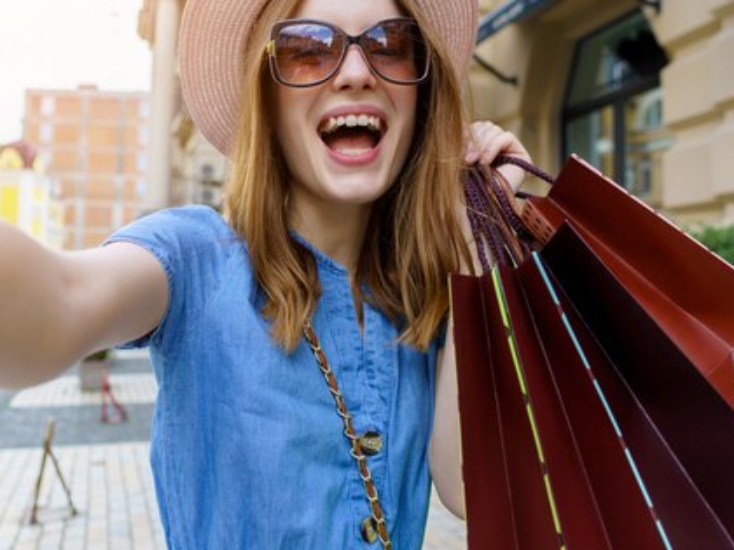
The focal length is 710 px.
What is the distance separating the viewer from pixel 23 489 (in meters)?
6.13

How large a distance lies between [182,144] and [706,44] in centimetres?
2538

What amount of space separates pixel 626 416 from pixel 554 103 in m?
7.71

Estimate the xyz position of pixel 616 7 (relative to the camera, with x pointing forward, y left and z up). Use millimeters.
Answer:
(6835, -2418, 2597)

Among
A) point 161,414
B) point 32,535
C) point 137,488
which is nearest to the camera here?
point 161,414

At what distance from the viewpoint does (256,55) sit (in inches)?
45.4

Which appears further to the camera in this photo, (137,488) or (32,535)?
(137,488)

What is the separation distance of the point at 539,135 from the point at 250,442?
764 cm

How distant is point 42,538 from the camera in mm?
4988

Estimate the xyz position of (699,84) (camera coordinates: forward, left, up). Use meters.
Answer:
(5.50, -2.59, 1.48)

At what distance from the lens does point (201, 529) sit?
3.28ft

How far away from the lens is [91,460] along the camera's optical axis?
281 inches

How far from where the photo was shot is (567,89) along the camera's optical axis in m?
7.93

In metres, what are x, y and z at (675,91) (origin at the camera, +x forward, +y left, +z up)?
(5.75, -2.51, 1.49)

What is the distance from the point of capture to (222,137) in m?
1.38

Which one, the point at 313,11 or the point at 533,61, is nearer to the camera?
the point at 313,11

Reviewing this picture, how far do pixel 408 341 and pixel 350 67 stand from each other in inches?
17.0

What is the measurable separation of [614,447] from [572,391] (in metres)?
0.08

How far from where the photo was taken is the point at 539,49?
7.68m

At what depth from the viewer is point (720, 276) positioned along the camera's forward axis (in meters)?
0.78

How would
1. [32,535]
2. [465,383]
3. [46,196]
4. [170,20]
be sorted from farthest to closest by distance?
[46,196] > [170,20] > [32,535] > [465,383]

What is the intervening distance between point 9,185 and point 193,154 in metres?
48.7

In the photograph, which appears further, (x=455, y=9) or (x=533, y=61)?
(x=533, y=61)
